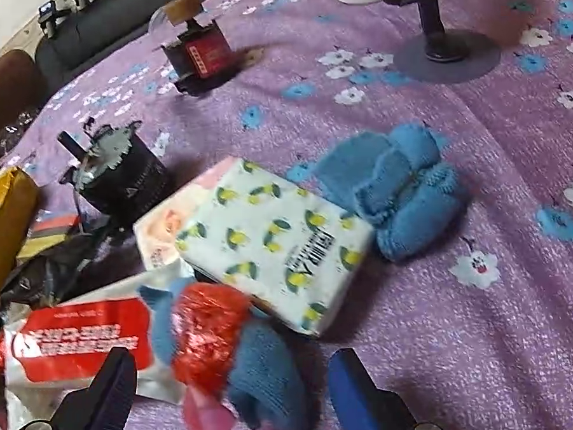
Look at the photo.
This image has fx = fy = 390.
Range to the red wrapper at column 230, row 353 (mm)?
Maybe 135mm.
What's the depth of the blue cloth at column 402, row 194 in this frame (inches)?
Roughly 5.7in from the viewpoint.
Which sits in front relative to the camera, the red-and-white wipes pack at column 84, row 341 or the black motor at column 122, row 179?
The red-and-white wipes pack is the nearer one.
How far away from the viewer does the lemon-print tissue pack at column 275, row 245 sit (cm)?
Roughly 15.8cm from the viewpoint.
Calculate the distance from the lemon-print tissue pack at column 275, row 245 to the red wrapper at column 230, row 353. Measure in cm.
Somewhere around 4.8cm.
